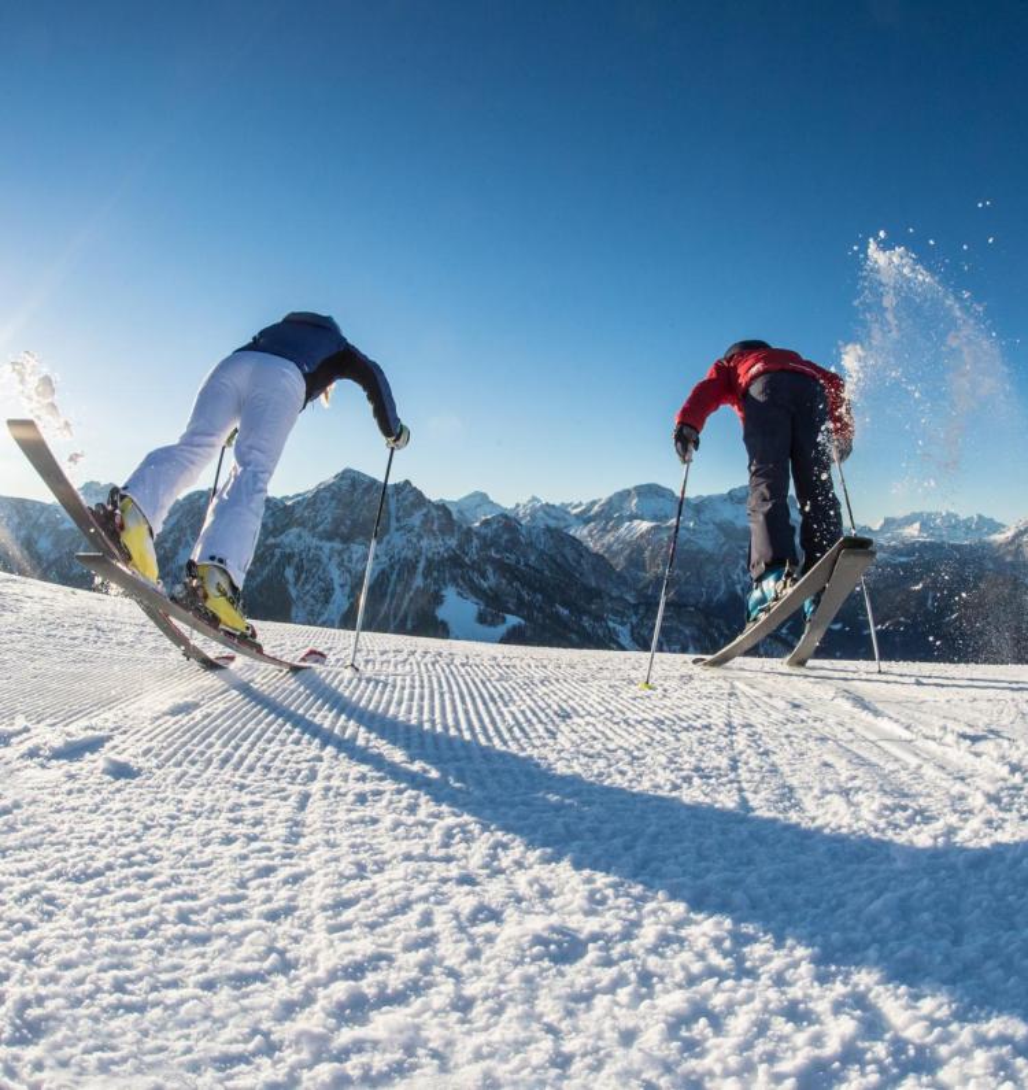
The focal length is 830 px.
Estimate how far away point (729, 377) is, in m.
4.662
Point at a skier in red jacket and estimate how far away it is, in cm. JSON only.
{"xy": [779, 447], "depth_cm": 421.2}
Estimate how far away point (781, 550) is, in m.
4.044
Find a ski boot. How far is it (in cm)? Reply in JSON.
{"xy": [129, 532], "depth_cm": 306.6}
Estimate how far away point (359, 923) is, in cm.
147.7
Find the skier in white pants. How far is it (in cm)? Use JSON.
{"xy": [259, 446], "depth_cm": 347.6}
